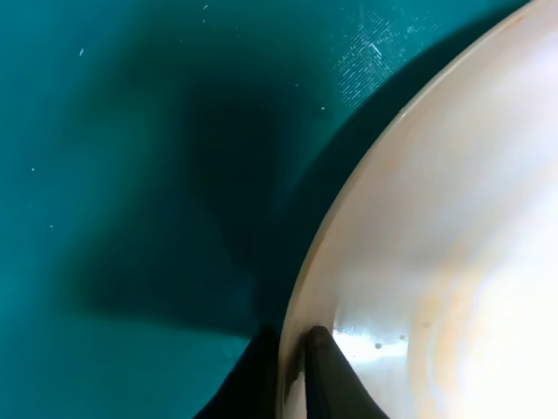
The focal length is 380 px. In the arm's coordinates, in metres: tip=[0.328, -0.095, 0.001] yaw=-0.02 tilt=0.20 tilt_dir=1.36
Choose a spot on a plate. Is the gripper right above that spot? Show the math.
Plate: pixel (501, 210)
Spot straight below the gripper: (290, 344)
Offset right in the picture ≈ 0.049 m
Offset up in the picture ≈ 0.035 m
Picture right, in the arm's axes = (cos(yaw), sin(yaw)) = (cos(-0.02), sin(-0.02)) = (1.000, -0.020)
Picture up, in the arm's axes = (-sin(yaw), cos(yaw)) = (0.020, 1.000)
Move = offset right · picture right + offset up · picture up = 0.049 · (1.000, -0.020) + 0.035 · (0.020, 1.000) = (0.050, 0.034) m
Target = tip + move = (0.328, -0.095) + (0.050, 0.034) = (0.378, -0.061) m
Length of the move = √(0.050² + 0.034²) = 0.060 m
Lined up (within 0.02 m)? 0.060 ≥ 0.02, so no
